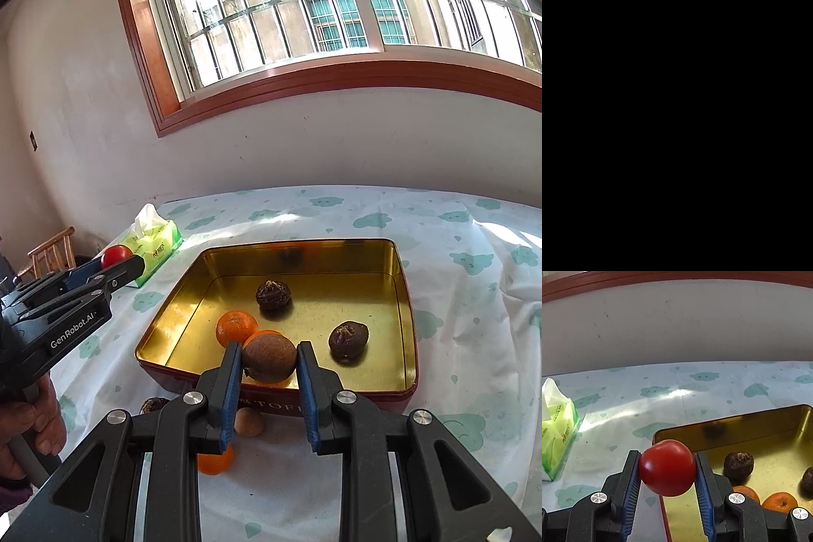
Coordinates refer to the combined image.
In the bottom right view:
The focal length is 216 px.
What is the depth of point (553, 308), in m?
0.614
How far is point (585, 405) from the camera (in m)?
0.412
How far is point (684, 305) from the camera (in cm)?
59.3
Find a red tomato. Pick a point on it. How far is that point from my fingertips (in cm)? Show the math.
Where the fingertips would meet: at (666, 457), depth ≈ 13.1 cm
Red tomato: at (667, 472), depth ≈ 10.1 cm
Forward = object depth - fingertip depth = 10.1 - 13.1 = -3.0 cm
Right of the fingertips ≈ 0.1 cm
Down from the fingertips ≈ 0.0 cm
Straight-line distance = √(forward² + right² + down²) = √((-3.0)² + 0.1² + 0.0²) = 3.0 cm
